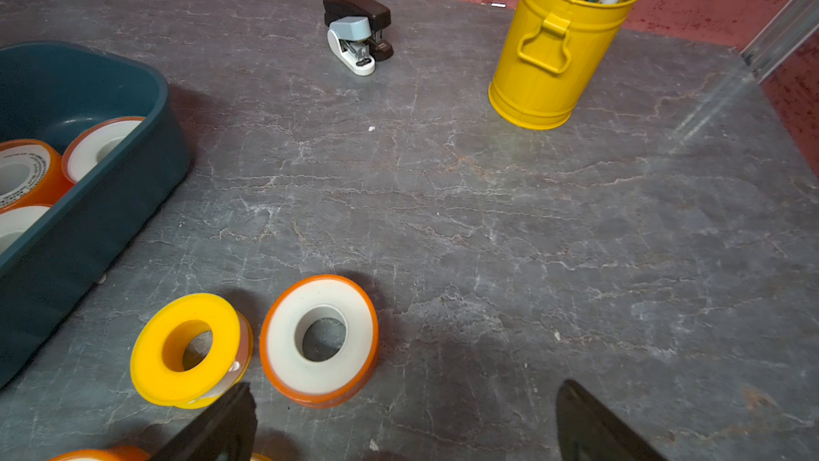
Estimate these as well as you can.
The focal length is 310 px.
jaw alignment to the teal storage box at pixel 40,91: 307 mm to the left and 63 mm up
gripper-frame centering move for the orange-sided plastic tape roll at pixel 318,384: 47 mm to the left and 65 mm down
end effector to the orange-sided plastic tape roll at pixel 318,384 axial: 56 mm
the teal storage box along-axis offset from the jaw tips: 217 mm
